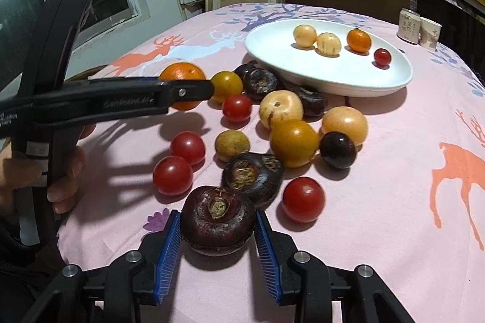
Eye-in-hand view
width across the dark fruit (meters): 0.04
